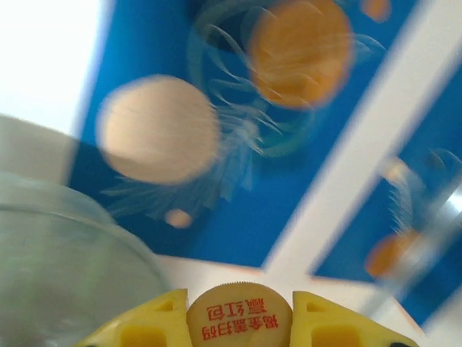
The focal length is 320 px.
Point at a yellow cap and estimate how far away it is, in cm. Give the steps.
Location: (239, 321)
Opposite edges: (190, 334), (289, 334)
Size in the image = 289 − 190 = 99 px
True size ≈ 2.2 cm
Depth = focal length × true size ÷ size in the image = 320 × 2.2 ÷ 99 = 7.1 cm
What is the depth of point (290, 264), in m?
0.709
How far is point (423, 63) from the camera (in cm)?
53.8
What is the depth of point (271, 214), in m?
0.617
